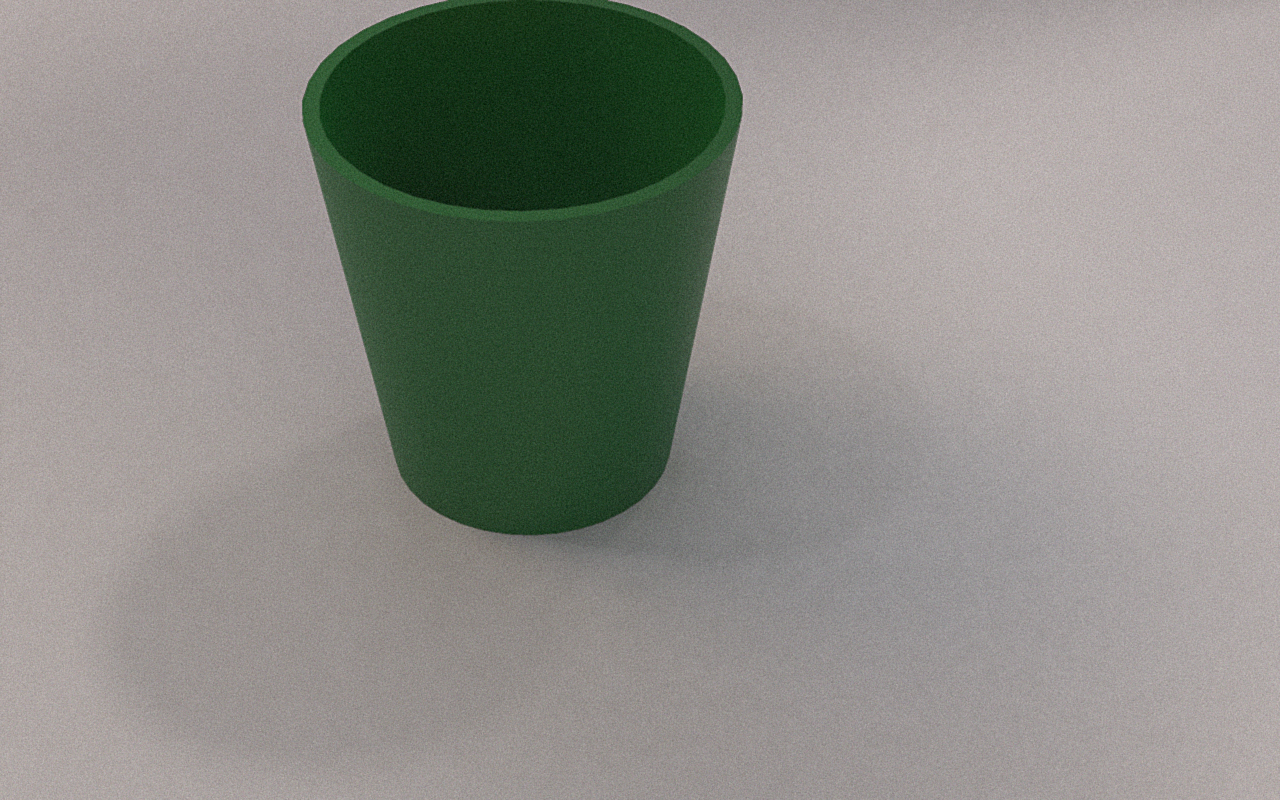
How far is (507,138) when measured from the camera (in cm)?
44.7

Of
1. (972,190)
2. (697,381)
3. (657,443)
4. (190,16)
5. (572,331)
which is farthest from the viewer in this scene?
(190,16)

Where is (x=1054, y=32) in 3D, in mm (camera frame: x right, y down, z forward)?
(105, -93, 584)

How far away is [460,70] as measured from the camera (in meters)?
0.437

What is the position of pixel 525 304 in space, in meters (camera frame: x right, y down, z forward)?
(-0.019, -0.016, 0.389)

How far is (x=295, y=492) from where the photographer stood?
0.442 m

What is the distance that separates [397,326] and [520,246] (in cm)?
3.6

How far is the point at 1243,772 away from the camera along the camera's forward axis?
38.8 centimetres

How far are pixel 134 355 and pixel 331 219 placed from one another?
9.0cm

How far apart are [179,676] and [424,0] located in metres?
0.245

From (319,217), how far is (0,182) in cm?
7.5

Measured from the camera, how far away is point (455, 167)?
44.6 centimetres

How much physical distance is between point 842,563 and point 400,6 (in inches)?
9.13

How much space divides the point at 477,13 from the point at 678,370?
77 millimetres

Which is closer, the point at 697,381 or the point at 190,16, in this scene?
the point at 697,381

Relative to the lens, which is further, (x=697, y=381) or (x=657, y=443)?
(x=697, y=381)

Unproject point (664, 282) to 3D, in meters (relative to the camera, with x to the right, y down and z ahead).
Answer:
(0.004, -0.020, 0.399)

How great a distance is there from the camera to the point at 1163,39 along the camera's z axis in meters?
0.581

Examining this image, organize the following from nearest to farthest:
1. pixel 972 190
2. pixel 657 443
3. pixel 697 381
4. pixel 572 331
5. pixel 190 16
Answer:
1. pixel 572 331
2. pixel 657 443
3. pixel 697 381
4. pixel 972 190
5. pixel 190 16

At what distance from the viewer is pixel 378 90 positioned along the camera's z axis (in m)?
0.427

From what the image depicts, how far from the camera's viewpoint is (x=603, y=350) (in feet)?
1.318

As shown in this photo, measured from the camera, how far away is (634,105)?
43.7cm
